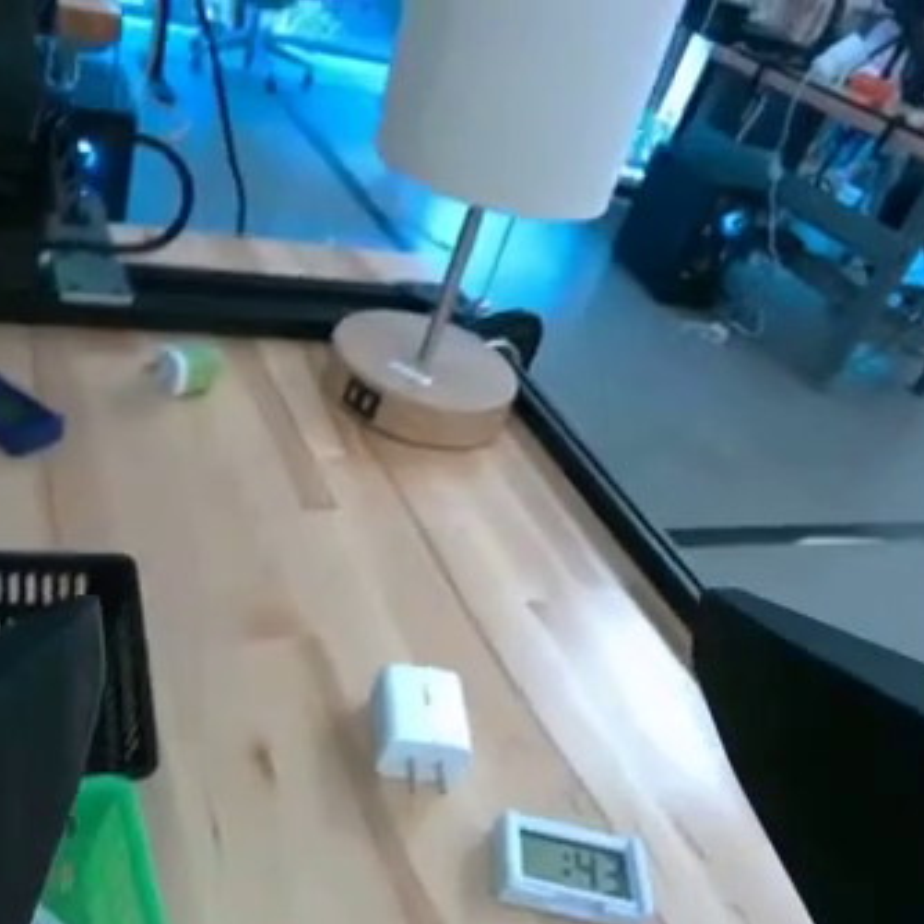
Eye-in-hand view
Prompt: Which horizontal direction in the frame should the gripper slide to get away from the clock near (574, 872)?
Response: Left

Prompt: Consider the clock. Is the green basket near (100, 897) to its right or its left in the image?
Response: Left

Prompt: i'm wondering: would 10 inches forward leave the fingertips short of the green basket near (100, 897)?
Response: No

